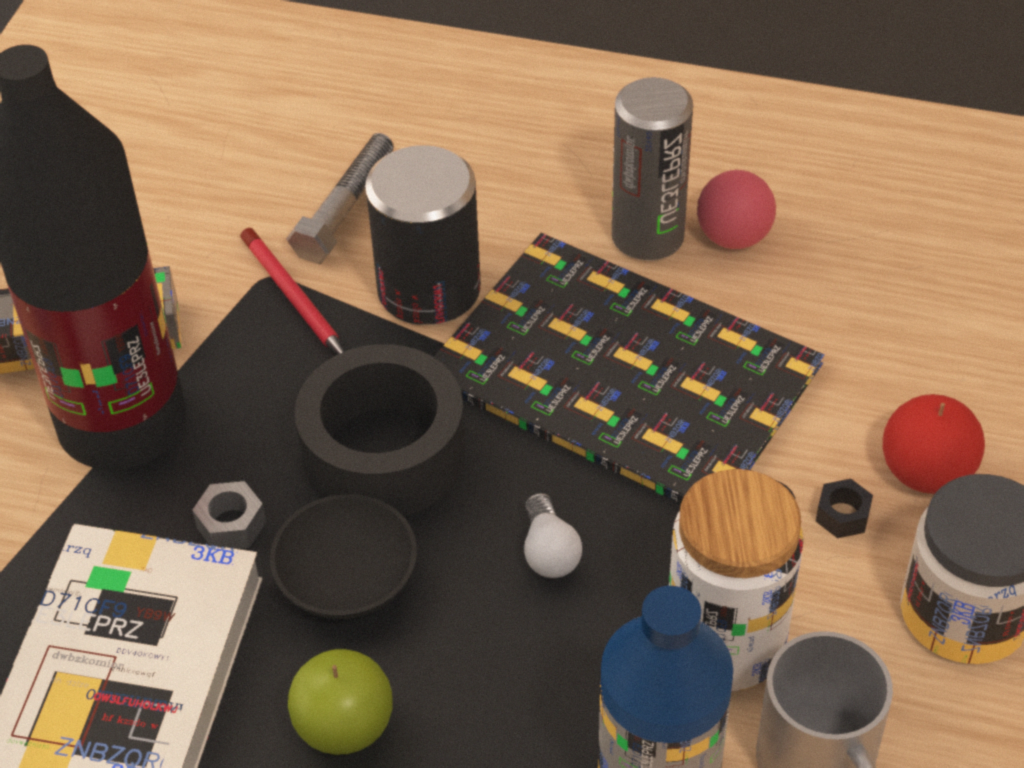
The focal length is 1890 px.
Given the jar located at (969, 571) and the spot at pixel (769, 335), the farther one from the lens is the spot at pixel (769, 335).
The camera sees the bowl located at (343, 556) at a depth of 1.197 metres.
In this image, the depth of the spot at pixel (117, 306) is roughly 1.145 metres.
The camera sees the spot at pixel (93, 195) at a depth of 1.080 metres.
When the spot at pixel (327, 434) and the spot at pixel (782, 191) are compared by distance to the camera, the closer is the spot at pixel (327, 434).
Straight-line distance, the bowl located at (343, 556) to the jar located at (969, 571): 0.387 metres.
